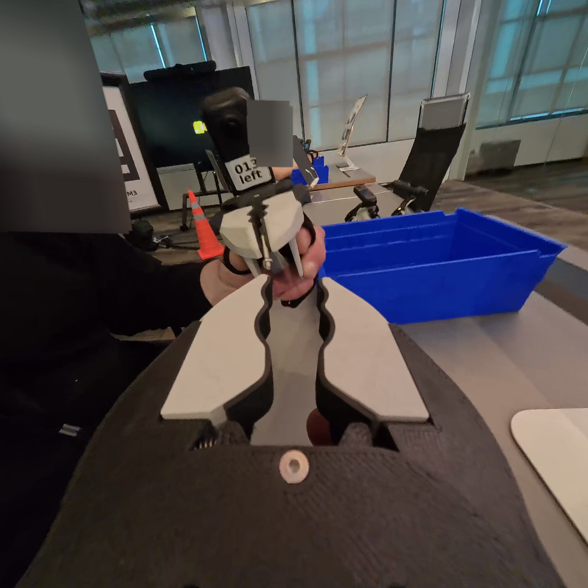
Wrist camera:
Comparing the spot at pixel (165, 436) with the spot at pixel (430, 202), the nearer to the camera is the spot at pixel (165, 436).
The spot at pixel (201, 151) sits 3517 mm from the camera.
The spot at pixel (454, 152) has a depth from the camera of 1007 mm.
From the spot at pixel (201, 151) to the spot at pixel (454, 152) it is 3509 mm.
